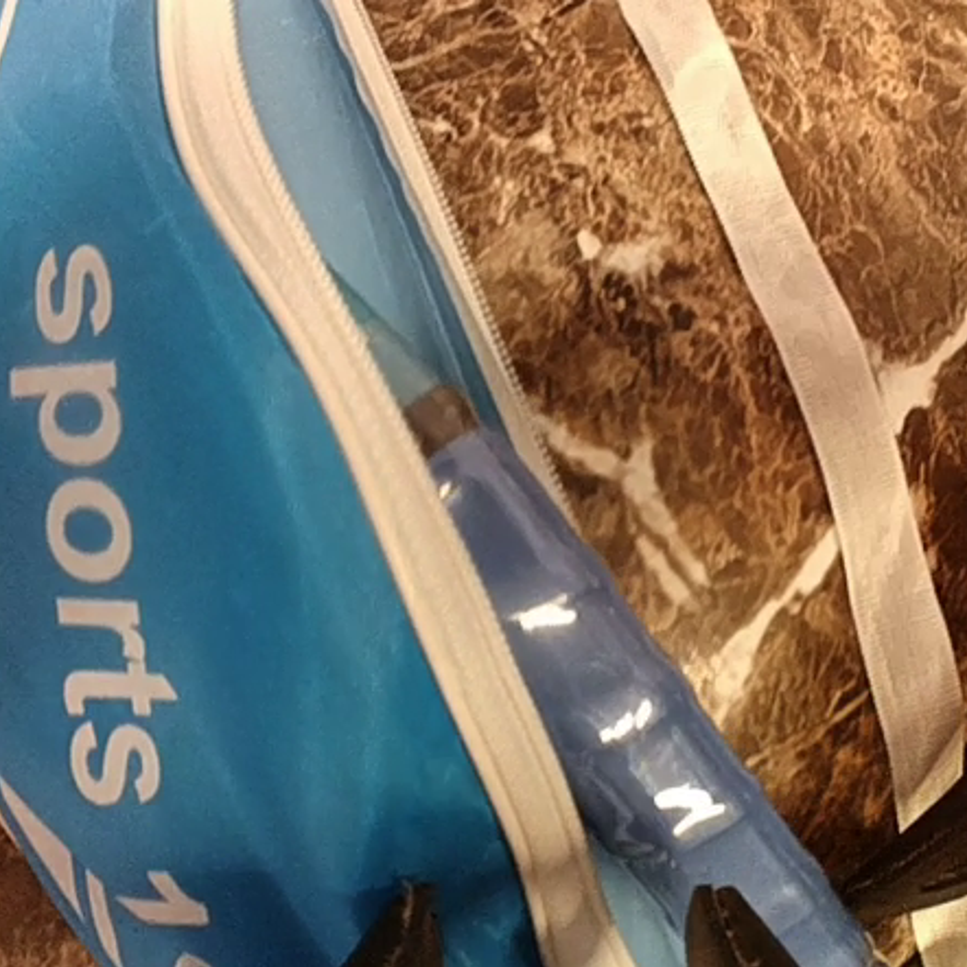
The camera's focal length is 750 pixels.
If this photo were mirrored left to right, would the white bag strap seen at (900, 622) end up on the left half?
(A) yes
(B) no

A

In the camera image, if the gripper moves a little to the right, is it moving toward or away from the white bag strap seen at (900, 622)?
(A) toward
(B) away from

A

